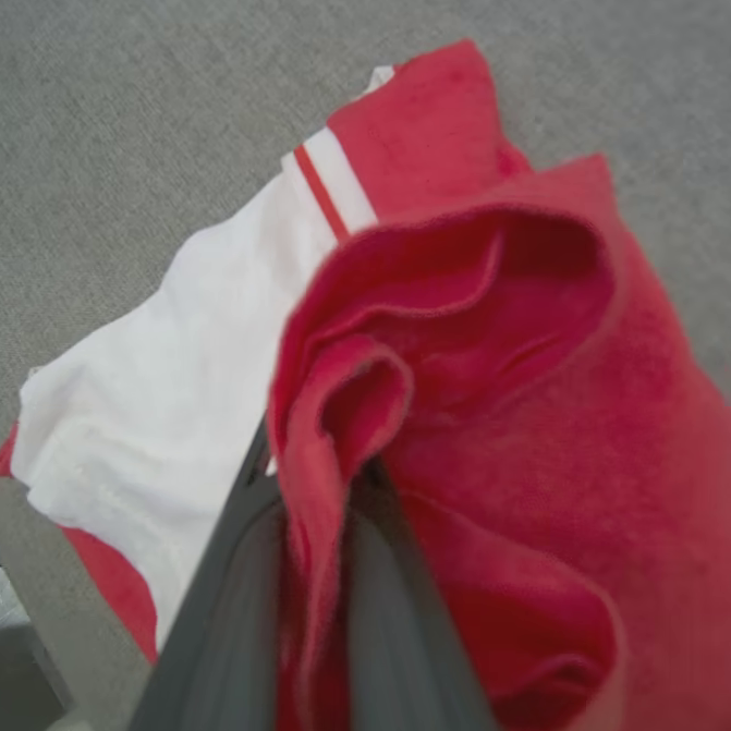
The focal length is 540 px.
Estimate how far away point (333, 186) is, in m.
0.142
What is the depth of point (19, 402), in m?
0.182
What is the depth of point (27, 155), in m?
0.193
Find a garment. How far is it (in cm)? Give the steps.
Pixel: (124, 449)
Endpoints: (72, 543), (449, 46)
Size in pixels = √((449 − 72)² + (543 − 46)²) = 624 px
Physical size ≈ 17.8 cm
Depth = focal length × physical size / size in pixels = 540 × 17.8 / 624 = 15.4 cm
